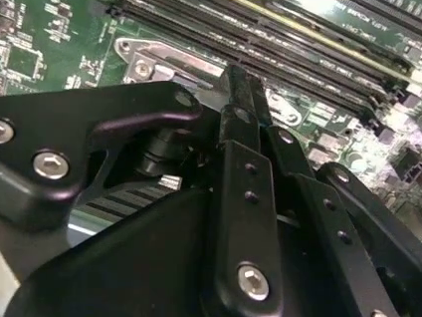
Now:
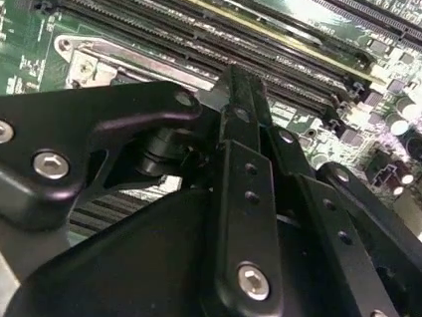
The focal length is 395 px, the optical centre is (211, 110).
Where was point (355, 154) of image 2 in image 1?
[387, 152]
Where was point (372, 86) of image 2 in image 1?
[409, 89]
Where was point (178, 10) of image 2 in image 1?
[234, 16]
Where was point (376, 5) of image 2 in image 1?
[415, 15]
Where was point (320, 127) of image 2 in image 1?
[357, 126]
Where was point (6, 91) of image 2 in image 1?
[64, 88]
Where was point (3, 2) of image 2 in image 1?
[70, 6]
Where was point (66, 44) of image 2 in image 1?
[125, 46]
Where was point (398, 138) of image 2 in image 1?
out of view
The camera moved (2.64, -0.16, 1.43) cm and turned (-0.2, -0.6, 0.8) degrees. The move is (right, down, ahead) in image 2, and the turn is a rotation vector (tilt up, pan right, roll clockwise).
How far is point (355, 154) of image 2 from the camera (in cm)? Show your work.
In image 1: (387, 152)
Lens distortion: small
With the camera's turn undone = (387, 152) rotated by (0.2, 0.6, -0.8) degrees = (392, 148)
Disparity in x = 392 - 355 = 37 px
Pixels from centre = 392 - 211 = 181 px
Depth = (focal length * move right - pixels from centre * move ahead) / disparity = (395 * 2.64 - 181 * 1.43) / 37 = (1042.8 - 258.83) / 37 = 783.97 / 37 = 21.2 cm
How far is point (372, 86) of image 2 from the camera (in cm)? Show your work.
In image 1: (409, 89)
Lens distortion: small
With the camera's turn undone = (409, 89) rotated by (0.2, 0.6, -0.8) degrees = (414, 85)
Disparity in x = 414 - 372 = 42 px
Pixels from centre = 414 - 211 = 203 px
Depth = (focal length * move right - pixels from centre * move ahead) / disparity = (395 * 2.64 - 203 * 1.43) / 42 = (1042.8 - 290.29) / 42 = 752.51 / 42 = 17.9 cm
